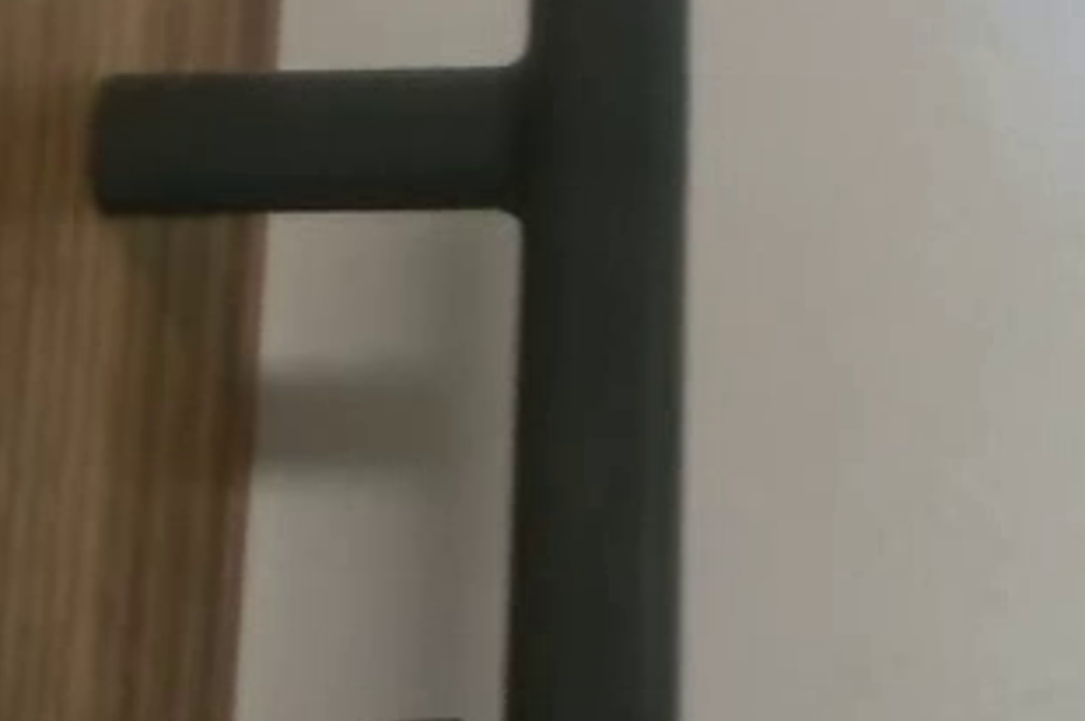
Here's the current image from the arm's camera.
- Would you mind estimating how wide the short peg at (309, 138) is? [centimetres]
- 1.3cm
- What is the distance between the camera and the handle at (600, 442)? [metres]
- 0.177m
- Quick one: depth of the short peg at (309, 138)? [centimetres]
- 19.4cm
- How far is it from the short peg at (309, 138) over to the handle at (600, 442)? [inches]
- 1.7in
